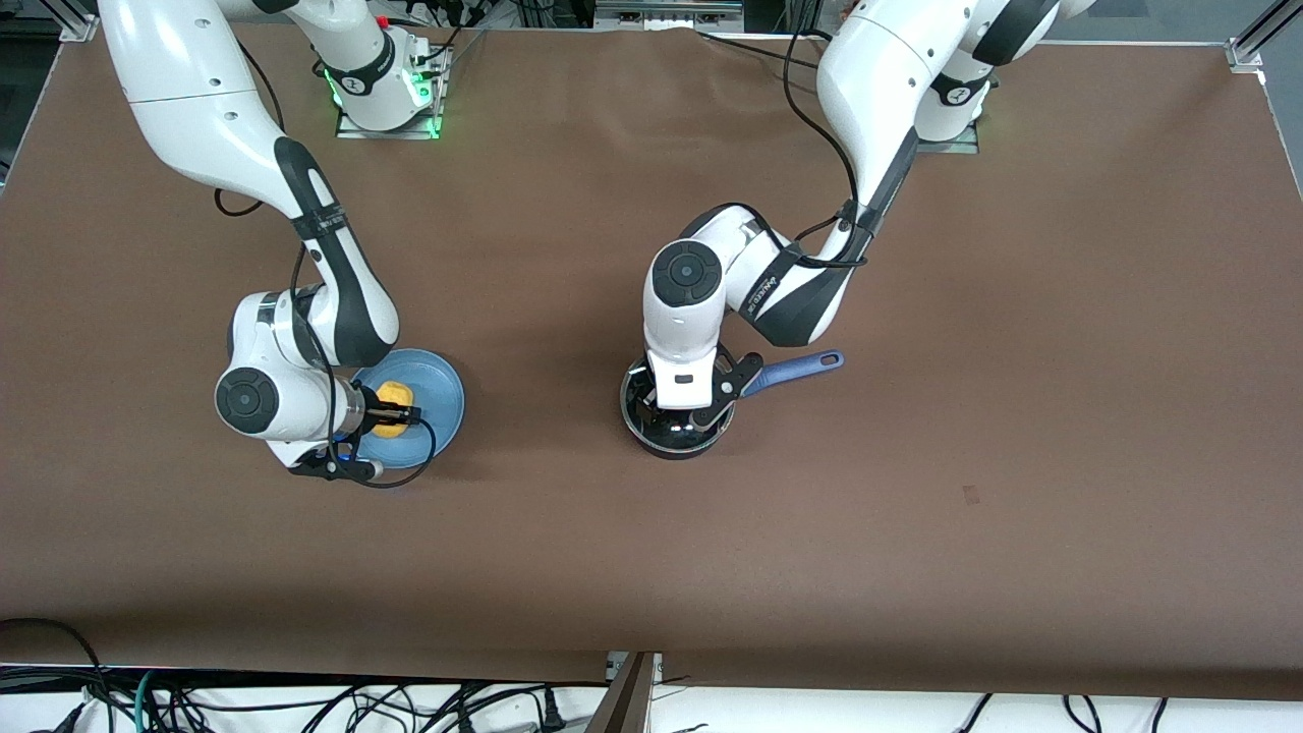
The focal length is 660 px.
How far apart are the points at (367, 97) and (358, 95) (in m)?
0.016
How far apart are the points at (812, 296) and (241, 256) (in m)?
1.032
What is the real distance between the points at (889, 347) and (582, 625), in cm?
66.3
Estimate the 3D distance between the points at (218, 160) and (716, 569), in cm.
81.3
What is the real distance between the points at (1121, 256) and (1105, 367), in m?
0.217
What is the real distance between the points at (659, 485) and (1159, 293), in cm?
92.9
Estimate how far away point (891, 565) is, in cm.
100.8
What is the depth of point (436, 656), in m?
0.964
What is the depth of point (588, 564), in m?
1.008
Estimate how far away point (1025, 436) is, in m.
1.071
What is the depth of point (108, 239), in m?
1.188
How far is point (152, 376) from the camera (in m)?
1.106
